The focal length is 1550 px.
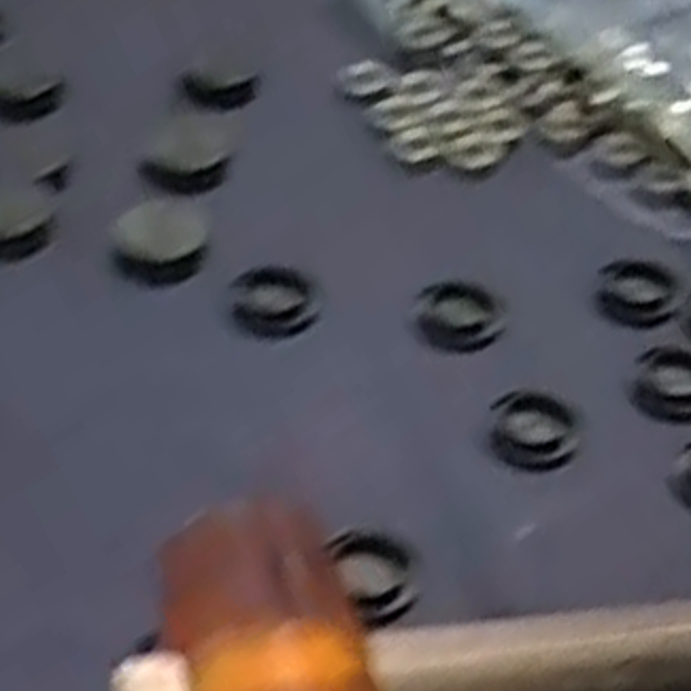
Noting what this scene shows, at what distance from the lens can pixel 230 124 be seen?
2.104 ft

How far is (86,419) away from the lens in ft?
1.747

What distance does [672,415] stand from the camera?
54.3 centimetres

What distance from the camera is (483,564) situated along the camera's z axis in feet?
1.619

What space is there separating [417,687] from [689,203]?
0.287 m

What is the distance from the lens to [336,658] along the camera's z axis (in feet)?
1.332

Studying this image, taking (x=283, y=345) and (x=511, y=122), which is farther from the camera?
(x=511, y=122)

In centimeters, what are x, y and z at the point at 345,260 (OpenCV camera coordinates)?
(0.0, -3.2, 59.1)

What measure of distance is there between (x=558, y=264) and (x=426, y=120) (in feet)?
0.337

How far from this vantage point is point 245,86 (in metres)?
0.662

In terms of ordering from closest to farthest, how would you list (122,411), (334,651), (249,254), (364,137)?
1. (334,651)
2. (122,411)
3. (249,254)
4. (364,137)

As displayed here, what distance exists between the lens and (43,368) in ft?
1.791

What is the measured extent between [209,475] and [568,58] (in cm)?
26.2

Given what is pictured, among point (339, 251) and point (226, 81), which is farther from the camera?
point (226, 81)

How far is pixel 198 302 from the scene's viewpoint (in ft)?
1.878

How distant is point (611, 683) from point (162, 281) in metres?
0.240

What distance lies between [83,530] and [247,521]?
81mm

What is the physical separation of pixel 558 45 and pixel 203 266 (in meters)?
0.197

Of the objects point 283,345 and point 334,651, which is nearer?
point 334,651

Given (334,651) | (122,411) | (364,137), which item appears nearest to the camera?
(334,651)

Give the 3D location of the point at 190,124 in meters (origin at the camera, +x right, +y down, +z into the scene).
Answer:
(-0.062, -0.089, 0.638)

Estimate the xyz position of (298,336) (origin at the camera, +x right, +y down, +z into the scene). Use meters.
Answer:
(-0.017, -0.003, 0.567)

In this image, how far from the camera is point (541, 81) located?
2.215 ft
